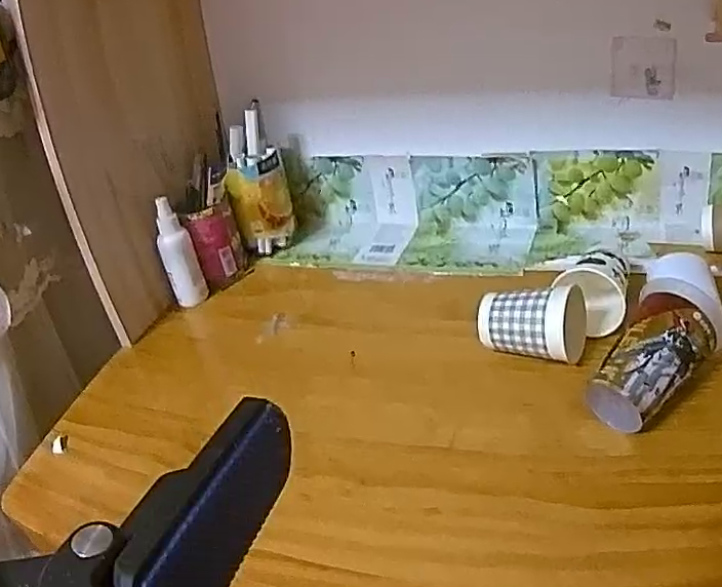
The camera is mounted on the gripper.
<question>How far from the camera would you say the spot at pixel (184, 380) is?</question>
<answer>about 64.2 centimeters</answer>
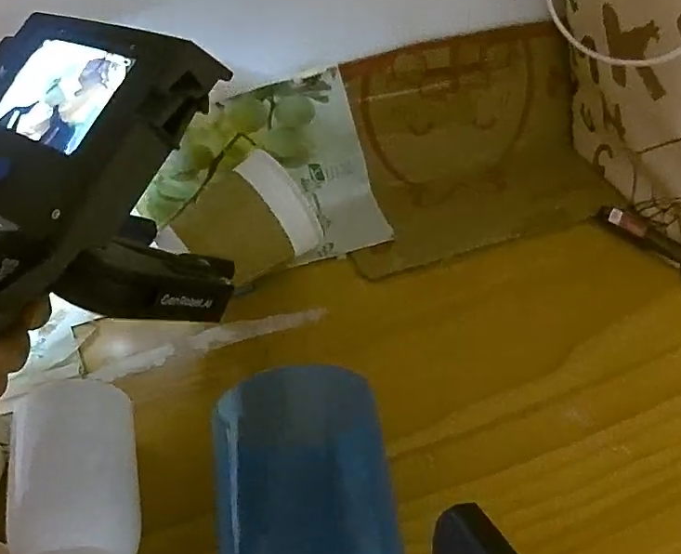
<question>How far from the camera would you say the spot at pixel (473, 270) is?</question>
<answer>about 33.1 centimeters</answer>
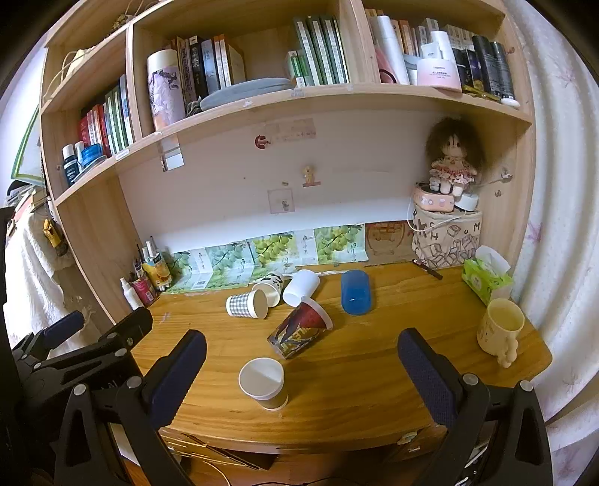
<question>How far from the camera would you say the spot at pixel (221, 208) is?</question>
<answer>about 65.5 centimeters</answer>
